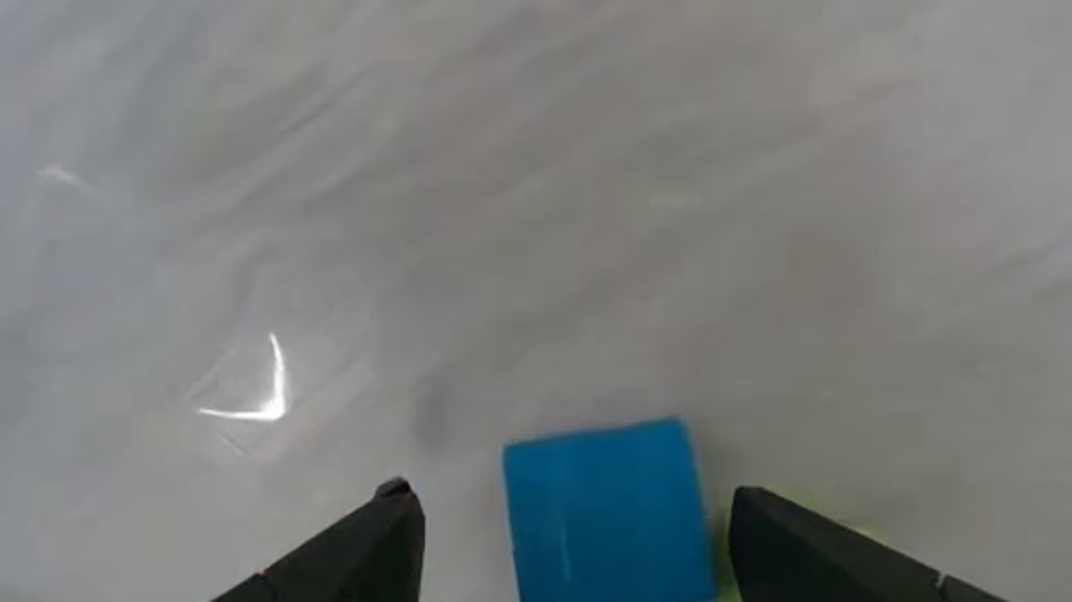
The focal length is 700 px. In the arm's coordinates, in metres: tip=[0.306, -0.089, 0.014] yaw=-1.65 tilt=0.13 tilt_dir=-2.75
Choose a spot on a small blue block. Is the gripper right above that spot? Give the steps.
Small blue block: at (605, 497)
Going straight down, the gripper lands at: (581, 514)
Error right in the picture ≈ 0.003 m
Error up in the picture ≈ 0.003 m
Picture right, in the arm's axes = (cos(yaw), sin(yaw)) = (cos(-1.65), sin(-1.65)) = (-0.079, -0.997)
Picture up, in the arm's axes = (-sin(yaw), cos(yaw)) = (0.997, -0.079)
Move = error right × picture right + error up × picture up = 0.003 × (-0.079, -0.997) + 0.003 × (0.997, -0.079) = (0.003, -0.003) m
Target = tip + move = (0.306, -0.089) + (0.003, -0.003) = (0.309, -0.092) m
Length of the move = √(0.003² + (-0.003)²) = 0.004 m
Lined up (within 0.02 m)? 0.004 < 0.02, so yes
